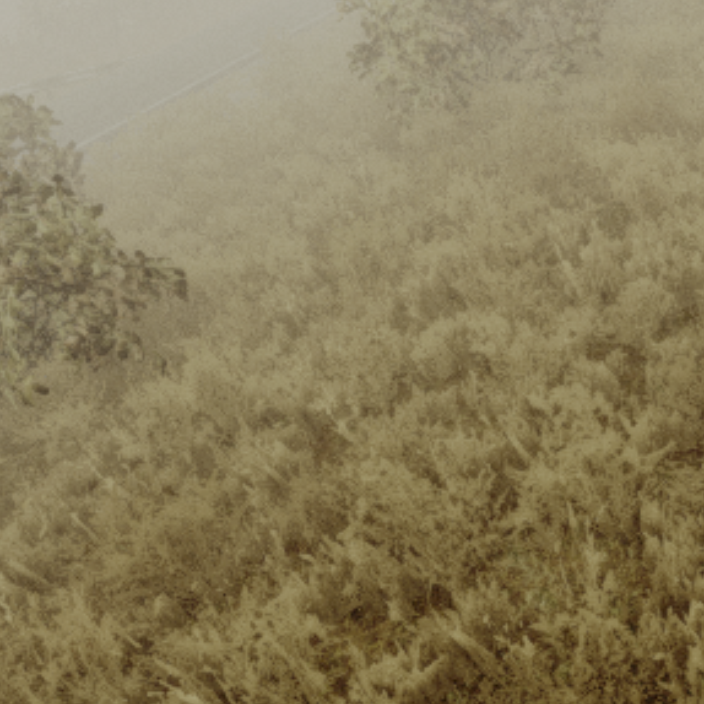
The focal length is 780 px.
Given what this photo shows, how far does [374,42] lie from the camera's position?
9.04m

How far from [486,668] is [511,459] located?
3.75 ft

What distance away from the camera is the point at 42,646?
4.27 metres

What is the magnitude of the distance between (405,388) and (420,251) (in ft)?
3.66

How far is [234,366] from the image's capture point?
560 cm

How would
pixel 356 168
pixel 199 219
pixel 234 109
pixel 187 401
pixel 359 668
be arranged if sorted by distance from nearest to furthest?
pixel 359 668 → pixel 187 401 → pixel 356 168 → pixel 199 219 → pixel 234 109

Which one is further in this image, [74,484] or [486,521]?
[74,484]

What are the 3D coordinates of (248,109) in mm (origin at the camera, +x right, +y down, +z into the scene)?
(-1527, -3902, 13088)

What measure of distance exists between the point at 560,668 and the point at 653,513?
30.6 inches

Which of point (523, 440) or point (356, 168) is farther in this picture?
point (356, 168)

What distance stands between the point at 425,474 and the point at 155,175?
859 centimetres

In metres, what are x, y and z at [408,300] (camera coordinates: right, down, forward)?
(0.46, -0.39, 5.85)

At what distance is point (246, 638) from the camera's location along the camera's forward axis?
133 inches

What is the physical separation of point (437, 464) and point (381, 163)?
4.69 m

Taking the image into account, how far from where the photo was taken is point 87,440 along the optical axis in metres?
6.21

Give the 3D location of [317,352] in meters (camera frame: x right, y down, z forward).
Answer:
(-0.19, 0.00, 5.61)

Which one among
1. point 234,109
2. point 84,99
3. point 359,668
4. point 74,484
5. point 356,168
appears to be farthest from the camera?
point 84,99

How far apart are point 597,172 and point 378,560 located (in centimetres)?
368

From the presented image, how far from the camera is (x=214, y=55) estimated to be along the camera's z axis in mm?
19230

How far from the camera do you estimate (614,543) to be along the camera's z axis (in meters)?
3.58

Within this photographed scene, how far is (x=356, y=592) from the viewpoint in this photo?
3815 mm

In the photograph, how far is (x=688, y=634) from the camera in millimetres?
2793

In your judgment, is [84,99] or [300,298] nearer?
[300,298]
